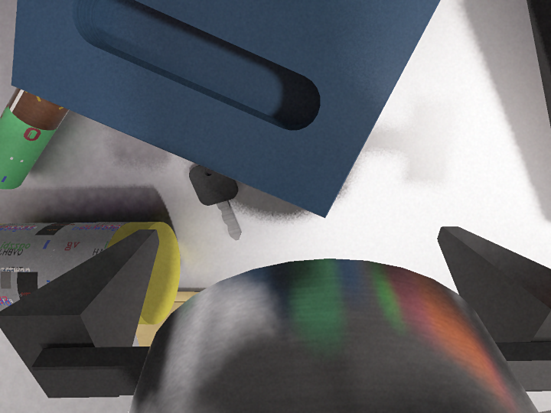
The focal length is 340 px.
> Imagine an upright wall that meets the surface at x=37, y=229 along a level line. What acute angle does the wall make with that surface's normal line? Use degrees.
approx. 89°
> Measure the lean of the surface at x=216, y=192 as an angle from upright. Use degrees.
approx. 90°
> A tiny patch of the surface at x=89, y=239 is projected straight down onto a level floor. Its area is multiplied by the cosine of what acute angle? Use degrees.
approx. 68°
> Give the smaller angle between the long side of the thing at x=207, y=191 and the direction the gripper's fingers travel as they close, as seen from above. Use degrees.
approx. 71°
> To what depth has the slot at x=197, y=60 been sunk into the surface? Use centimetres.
approx. 1.1 cm
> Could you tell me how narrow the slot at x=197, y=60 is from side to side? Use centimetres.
approx. 1.7 cm
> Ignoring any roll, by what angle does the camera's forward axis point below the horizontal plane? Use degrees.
approx. 66°
